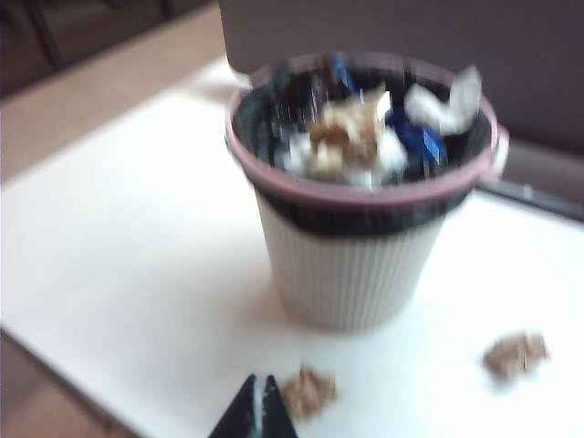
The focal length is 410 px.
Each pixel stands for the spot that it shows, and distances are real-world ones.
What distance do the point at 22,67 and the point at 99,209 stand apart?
8.520 ft

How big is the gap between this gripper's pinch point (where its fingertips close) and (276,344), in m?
0.424

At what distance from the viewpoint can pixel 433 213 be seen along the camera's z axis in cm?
32.2

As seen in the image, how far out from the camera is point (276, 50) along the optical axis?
889 millimetres

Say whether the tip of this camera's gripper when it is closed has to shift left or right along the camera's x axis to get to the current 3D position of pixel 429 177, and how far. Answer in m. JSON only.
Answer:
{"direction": "right", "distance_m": 0.115}

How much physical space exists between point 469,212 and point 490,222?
35mm

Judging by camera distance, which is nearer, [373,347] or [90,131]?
[373,347]

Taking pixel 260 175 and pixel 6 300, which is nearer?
pixel 260 175

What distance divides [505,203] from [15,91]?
2981 millimetres

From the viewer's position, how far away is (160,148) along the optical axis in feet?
2.685

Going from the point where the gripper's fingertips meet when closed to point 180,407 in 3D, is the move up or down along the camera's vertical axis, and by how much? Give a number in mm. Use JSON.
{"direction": "down", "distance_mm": 169}

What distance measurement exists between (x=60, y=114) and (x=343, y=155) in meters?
2.516

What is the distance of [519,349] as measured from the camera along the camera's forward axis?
0.446 meters

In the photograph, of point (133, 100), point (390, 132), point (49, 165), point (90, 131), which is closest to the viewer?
point (390, 132)

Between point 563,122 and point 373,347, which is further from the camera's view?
point 563,122

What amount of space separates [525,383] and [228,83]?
854mm

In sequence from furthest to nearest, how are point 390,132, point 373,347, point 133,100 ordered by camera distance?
point 133,100, point 373,347, point 390,132

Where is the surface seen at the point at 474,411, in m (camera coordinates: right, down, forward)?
(0.187, 0.205, 0.440)

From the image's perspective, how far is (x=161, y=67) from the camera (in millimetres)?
2783

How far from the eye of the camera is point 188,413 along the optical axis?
44.8 cm

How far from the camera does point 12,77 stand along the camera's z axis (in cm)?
261.5

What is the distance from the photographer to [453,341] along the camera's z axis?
49.9 cm

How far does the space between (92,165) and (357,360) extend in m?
0.606

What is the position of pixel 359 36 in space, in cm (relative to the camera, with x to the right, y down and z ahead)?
(11.6, -33.4, 76.9)

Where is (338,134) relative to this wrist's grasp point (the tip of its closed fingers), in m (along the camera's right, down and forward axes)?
(0.044, -0.108, 0.257)

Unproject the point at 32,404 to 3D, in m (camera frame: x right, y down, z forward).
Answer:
(-0.785, 0.554, 1.228)

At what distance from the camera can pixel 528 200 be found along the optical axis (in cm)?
67.6
